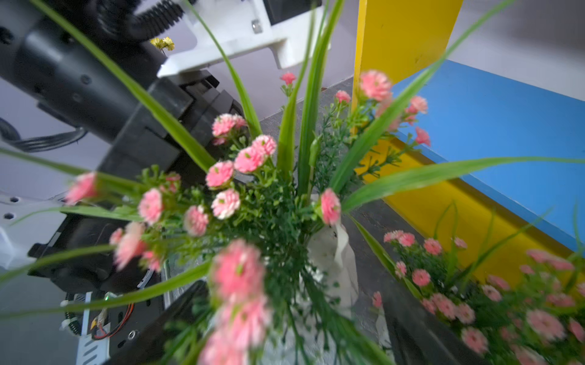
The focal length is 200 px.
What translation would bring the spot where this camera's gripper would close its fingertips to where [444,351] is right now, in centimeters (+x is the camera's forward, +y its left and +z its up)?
(-3.6, -4.2, 0.4)

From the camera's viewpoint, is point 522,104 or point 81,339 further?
point 81,339

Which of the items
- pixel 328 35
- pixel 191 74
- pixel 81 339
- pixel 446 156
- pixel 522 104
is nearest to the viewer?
pixel 328 35

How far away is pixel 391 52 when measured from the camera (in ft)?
0.931

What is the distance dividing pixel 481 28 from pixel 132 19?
0.614m

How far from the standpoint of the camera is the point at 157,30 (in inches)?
3.71

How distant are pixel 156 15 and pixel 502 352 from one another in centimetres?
24.5

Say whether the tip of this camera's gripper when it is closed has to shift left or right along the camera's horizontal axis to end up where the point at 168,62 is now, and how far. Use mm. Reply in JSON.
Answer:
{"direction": "left", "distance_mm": 60}

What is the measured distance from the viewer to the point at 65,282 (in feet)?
0.739

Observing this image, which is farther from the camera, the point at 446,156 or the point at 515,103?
the point at 515,103

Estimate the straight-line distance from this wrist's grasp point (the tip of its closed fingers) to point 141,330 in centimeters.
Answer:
33.3

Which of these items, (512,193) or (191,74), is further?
(512,193)

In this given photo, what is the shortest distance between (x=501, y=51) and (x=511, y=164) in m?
0.367

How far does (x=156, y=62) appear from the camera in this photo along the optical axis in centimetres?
10.3

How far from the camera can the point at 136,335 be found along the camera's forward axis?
0.289m

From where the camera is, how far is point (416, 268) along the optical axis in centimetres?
15.0

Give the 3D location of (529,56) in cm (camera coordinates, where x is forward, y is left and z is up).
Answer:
(38.2, -44.1, 21.2)

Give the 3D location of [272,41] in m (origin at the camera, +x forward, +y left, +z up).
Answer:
(0.086, 0.009, 0.053)

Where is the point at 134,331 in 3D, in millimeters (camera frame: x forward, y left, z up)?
(291, 227, -205)

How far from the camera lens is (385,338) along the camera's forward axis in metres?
0.248

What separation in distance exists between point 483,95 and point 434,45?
0.381 ft

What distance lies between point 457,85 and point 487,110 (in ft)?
0.206

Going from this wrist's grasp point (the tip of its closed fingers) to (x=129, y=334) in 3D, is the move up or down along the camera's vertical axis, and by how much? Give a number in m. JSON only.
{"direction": "down", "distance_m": 0.157}

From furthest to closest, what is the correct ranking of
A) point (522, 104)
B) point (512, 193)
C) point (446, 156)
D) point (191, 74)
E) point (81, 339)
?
point (81, 339), point (522, 104), point (446, 156), point (512, 193), point (191, 74)

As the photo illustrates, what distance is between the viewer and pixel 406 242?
0.160 m

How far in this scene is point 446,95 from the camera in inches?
11.39
